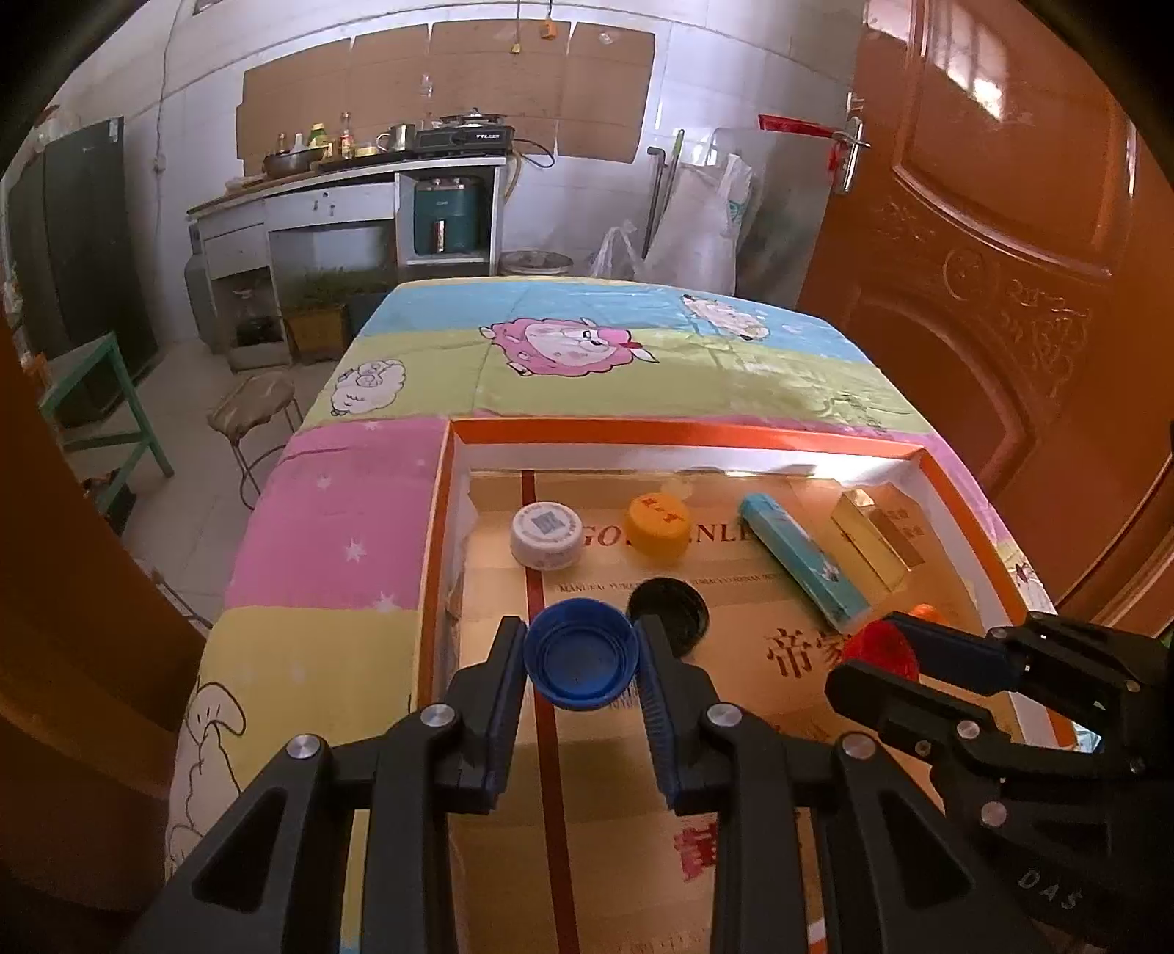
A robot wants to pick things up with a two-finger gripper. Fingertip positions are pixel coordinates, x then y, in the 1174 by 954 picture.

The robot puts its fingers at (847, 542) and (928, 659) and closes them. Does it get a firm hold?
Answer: No

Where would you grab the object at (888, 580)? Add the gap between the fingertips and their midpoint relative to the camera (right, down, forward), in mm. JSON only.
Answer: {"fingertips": [[822, 492], [919, 601]], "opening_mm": 84, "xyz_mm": [155, 17, 206]}

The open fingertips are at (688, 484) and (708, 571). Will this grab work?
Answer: No

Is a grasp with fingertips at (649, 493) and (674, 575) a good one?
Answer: Yes

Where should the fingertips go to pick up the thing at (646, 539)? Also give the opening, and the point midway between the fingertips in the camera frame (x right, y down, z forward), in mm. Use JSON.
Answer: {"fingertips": [[602, 514], [711, 550]], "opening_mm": 52, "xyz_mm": [33, 9, 200]}

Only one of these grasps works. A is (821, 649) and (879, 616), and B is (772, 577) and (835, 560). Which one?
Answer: B

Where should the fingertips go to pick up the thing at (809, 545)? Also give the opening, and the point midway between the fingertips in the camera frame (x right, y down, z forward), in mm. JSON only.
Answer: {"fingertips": [[768, 573], [828, 549]], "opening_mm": 43, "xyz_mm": [101, 22, 192]}

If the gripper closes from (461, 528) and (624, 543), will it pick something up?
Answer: No

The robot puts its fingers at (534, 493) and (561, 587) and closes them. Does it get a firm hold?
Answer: Yes

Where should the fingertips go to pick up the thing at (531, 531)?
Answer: [[486, 531], [605, 540]]

